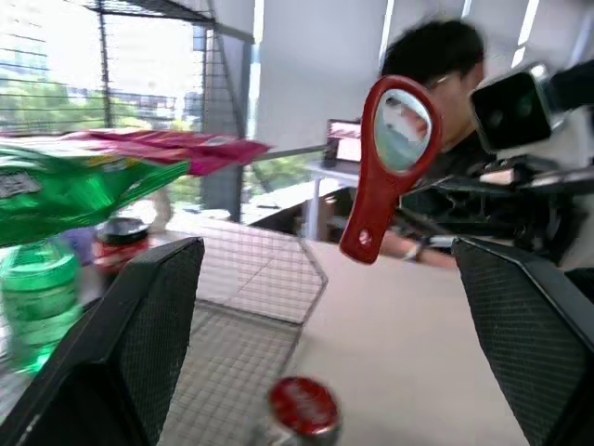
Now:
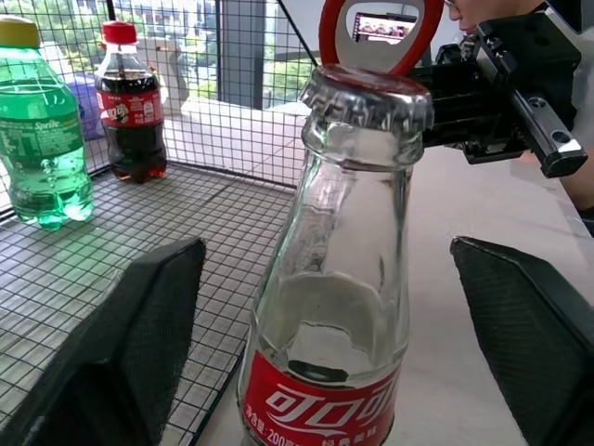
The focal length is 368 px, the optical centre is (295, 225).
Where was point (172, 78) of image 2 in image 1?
[159, 202]
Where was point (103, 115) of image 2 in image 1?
[98, 261]
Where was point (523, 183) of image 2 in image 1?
hidden
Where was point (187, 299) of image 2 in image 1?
on the gripper
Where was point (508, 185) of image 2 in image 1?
[461, 304]
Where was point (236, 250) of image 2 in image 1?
[215, 395]
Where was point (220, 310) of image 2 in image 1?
out of view
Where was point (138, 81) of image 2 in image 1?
[132, 233]
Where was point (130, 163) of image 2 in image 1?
hidden
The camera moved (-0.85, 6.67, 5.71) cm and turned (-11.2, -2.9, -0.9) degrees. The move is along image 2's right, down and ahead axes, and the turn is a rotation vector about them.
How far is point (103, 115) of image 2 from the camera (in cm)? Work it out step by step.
Match in image 1: (98, 261)
Lens distortion: small
With the camera's turn undone = (98, 261) rotated by (11.2, 2.9, 0.9) degrees = (121, 186)
Parallax in y = 186 − 115 = 71 px
Pixels from centre = 186 − 225 = -39 px
Depth = (focal length × move down − pixels from centre × move ahead) ÷ parallax = (368 × 6.67 − (-39) × 5.71) ÷ 71 = (2454.56 − (-222.69)) ÷ 71 = 2677.25 ÷ 71 = 37.7 cm
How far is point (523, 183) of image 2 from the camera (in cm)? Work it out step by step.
Match in image 1: hidden, so can't triangulate
Depth by eye ≈ 47.7 cm
